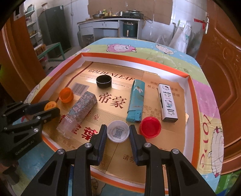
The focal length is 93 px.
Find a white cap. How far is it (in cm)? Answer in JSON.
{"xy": [118, 133], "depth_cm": 12.2}
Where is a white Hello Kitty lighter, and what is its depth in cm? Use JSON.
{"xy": [167, 103], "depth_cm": 14.1}
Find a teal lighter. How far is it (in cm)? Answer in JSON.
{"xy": [135, 100], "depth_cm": 14.3}
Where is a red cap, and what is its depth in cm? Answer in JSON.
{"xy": [150, 127], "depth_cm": 12.2}
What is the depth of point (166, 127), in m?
0.129
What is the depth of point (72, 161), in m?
0.059
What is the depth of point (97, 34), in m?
1.448
